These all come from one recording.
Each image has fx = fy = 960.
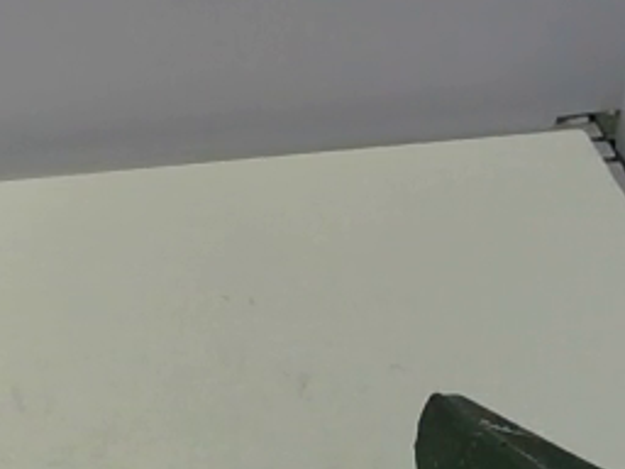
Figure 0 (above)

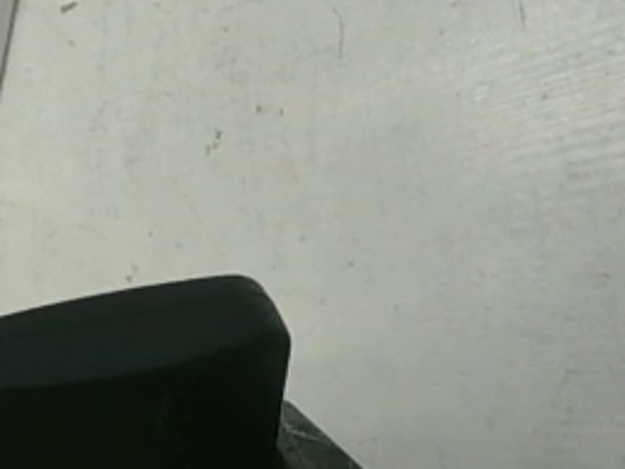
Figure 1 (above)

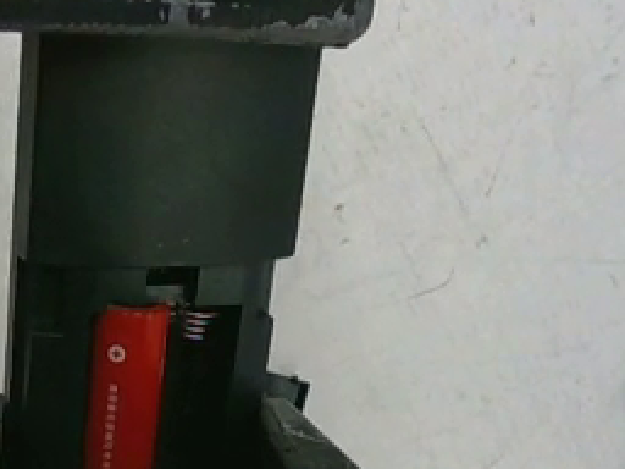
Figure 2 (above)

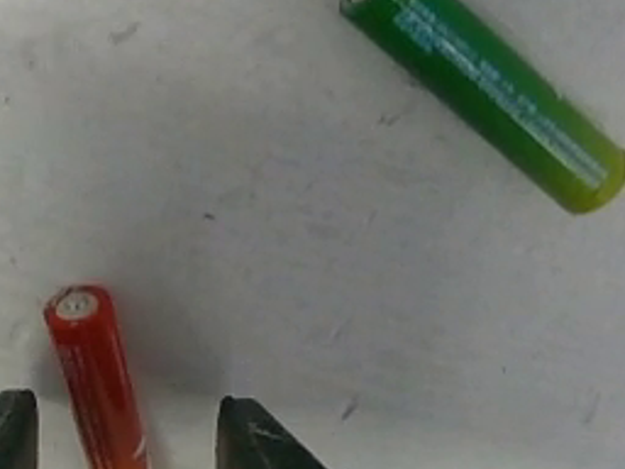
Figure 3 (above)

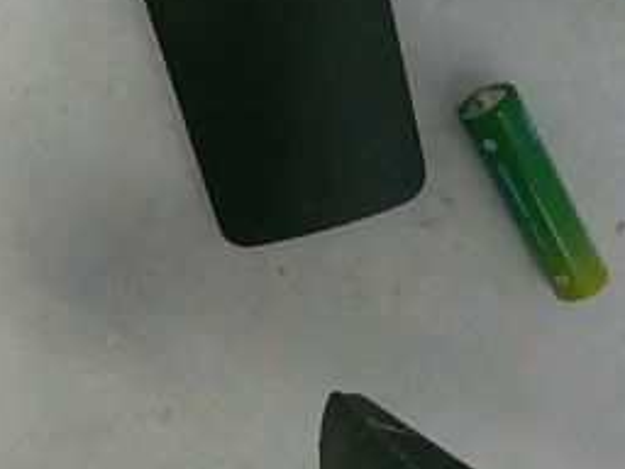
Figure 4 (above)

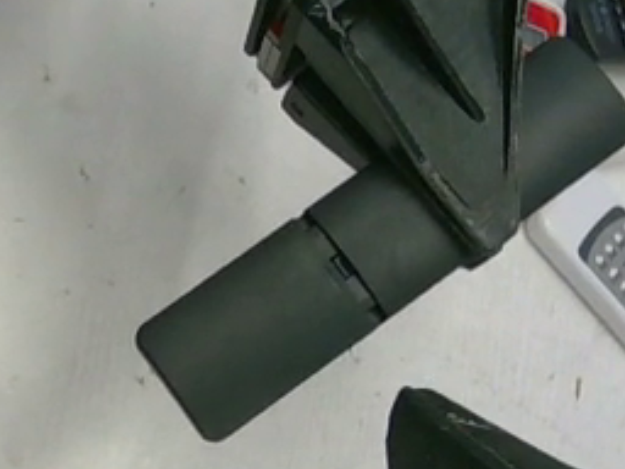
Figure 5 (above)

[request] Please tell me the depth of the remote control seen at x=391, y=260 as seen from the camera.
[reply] 270 millimeters
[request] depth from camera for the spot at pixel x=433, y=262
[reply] 274 millimeters
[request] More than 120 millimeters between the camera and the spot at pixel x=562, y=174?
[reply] Yes
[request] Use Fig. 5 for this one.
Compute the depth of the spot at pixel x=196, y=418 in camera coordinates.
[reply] 254 millimeters
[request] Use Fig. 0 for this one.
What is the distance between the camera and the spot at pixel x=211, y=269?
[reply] 637 millimeters
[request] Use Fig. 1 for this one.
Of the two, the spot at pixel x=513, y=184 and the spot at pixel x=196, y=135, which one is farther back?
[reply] The spot at pixel x=196, y=135
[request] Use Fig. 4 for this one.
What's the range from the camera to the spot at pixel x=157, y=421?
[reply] 198 millimeters
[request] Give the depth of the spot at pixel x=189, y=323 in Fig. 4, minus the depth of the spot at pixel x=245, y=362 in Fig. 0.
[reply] -378 millimeters
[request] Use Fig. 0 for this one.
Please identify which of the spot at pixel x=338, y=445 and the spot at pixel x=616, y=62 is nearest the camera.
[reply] The spot at pixel x=338, y=445
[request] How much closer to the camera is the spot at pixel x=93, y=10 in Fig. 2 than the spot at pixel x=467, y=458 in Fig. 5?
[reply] 26 millimeters
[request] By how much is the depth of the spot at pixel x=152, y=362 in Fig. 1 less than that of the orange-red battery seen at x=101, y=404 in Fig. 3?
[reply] 29 millimeters
